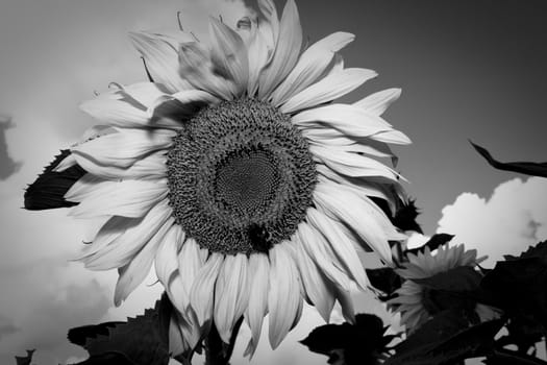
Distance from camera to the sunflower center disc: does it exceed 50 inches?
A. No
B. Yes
A.

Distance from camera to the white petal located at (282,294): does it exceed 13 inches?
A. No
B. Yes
B.

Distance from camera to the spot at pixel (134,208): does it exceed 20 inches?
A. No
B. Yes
B.

